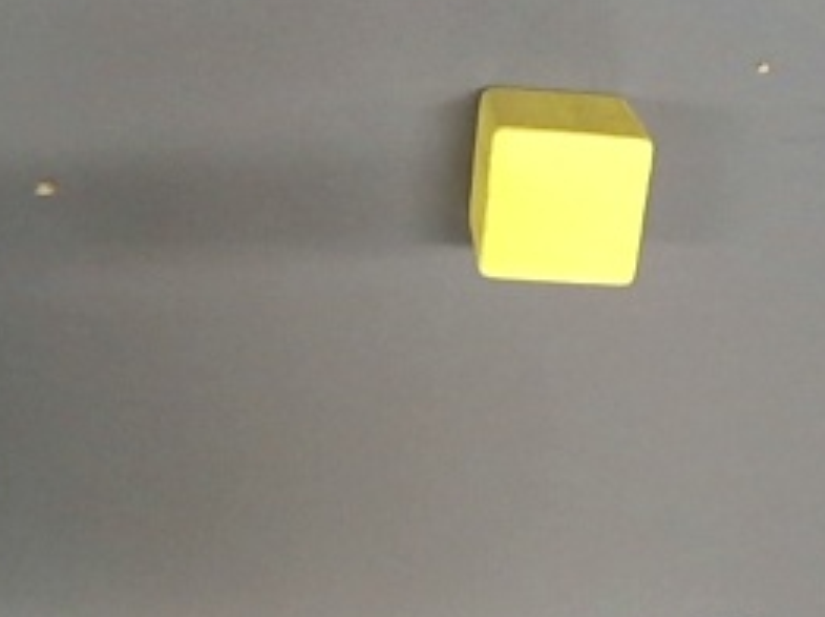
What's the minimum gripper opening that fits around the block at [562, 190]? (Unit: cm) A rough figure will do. approximately 6 cm
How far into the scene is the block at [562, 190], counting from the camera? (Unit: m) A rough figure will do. approximately 0.38 m
